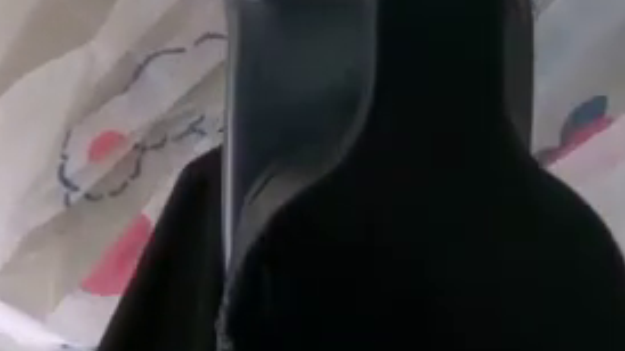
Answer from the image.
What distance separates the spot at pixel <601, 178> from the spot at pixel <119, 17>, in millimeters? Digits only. 147
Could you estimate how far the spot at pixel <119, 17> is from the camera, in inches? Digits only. 8.9
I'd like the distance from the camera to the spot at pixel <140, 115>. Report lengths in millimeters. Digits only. 222
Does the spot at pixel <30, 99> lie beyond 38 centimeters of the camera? No
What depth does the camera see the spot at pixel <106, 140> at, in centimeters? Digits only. 22.1
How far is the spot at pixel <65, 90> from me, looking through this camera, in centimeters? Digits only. 22.3
